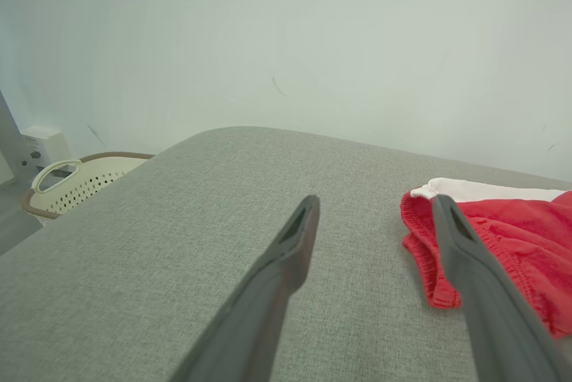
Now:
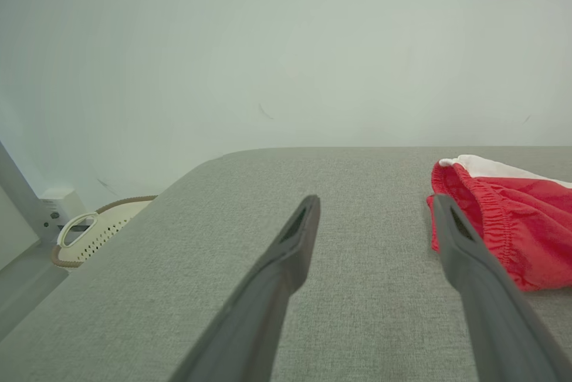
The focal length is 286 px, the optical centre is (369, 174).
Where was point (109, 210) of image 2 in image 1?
[95, 160]
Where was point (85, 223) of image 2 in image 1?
[67, 169]
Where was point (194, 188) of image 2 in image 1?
[190, 159]
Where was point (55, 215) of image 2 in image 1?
[36, 155]
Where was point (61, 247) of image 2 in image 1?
[35, 191]
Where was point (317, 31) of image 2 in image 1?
[352, 13]
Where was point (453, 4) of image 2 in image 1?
[504, 14]
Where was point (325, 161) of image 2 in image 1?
[340, 156]
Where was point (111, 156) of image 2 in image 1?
[106, 104]
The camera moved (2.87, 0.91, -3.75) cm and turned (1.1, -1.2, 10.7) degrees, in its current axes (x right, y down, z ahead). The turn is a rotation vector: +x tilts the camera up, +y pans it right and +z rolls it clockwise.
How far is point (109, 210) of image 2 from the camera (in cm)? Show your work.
Same point in image 1: (95, 160)
Lens distortion: too large to triangulate
Depth ≈ 67.1 cm
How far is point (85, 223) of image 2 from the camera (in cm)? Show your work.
Same point in image 1: (67, 169)
Lens distortion: too large to triangulate
Depth ≈ 65.4 cm
